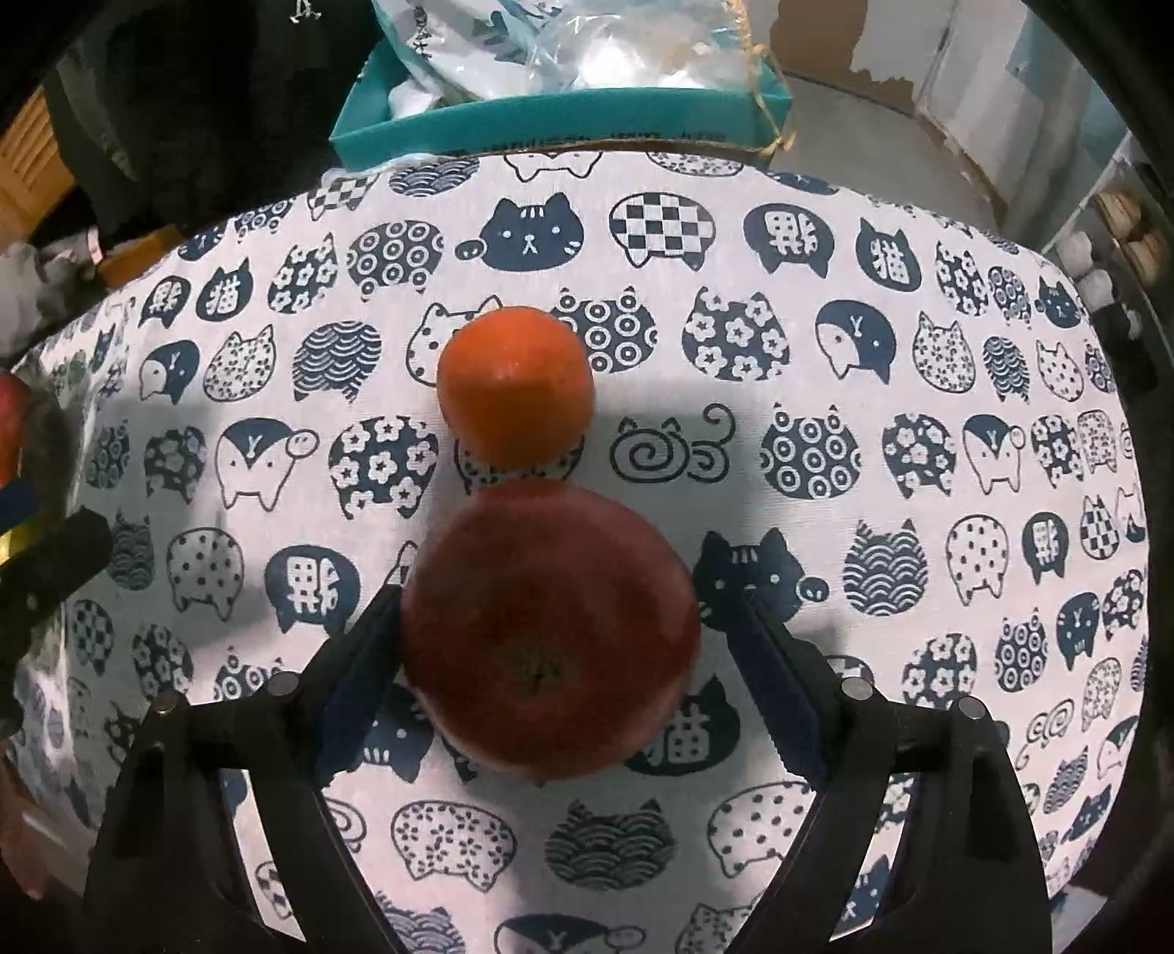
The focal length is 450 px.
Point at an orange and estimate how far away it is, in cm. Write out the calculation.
Location: (515, 386)
Endpoints: (491, 311), (540, 466)
Span in the image = √((540 − 491)² + (466 − 311)²) = 163 px
Real span ≈ 4.4 cm
Depth = focal length × real span / span in the image = 450 × 4.4 / 163 = 12.1 cm
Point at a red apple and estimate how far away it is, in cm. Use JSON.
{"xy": [549, 632], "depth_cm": 7.6}
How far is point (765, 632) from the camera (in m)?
0.091
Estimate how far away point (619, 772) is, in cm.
11.6
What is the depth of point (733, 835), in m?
0.104
